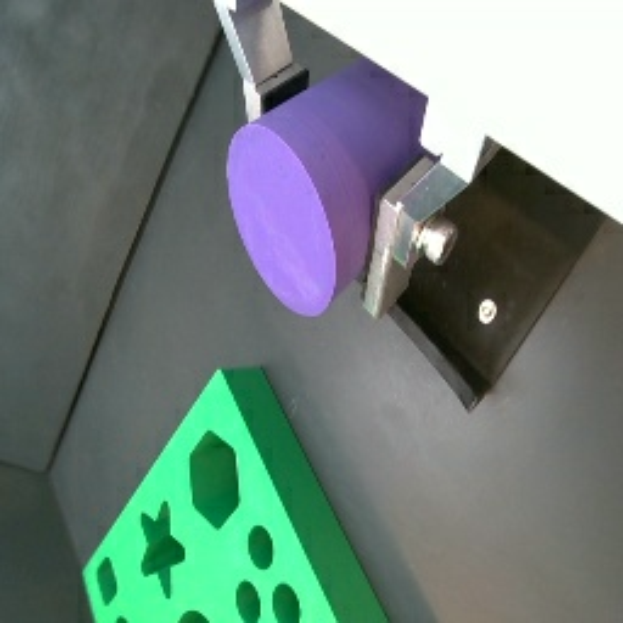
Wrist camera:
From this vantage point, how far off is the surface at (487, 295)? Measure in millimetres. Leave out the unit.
229
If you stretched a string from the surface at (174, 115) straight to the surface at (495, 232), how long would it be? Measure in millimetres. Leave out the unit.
305
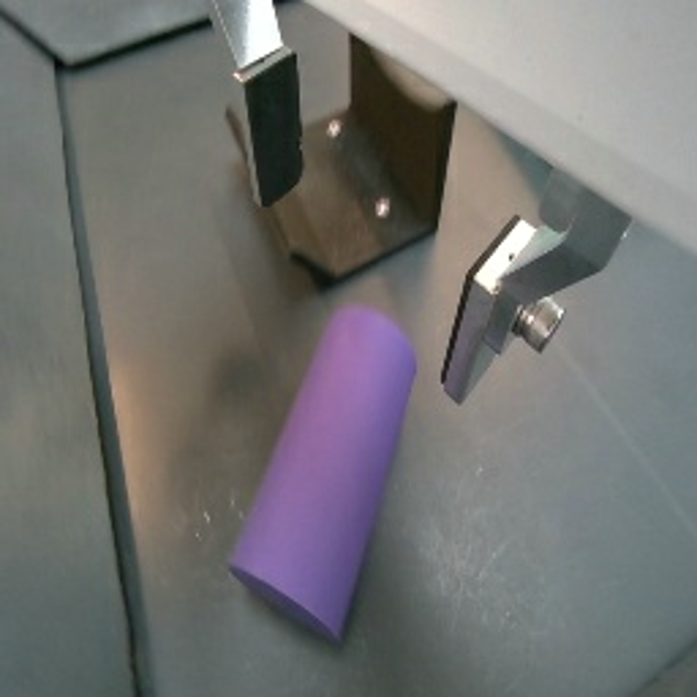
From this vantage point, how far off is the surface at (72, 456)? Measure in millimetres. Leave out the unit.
206
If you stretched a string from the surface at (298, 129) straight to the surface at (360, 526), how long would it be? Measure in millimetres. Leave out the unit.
124
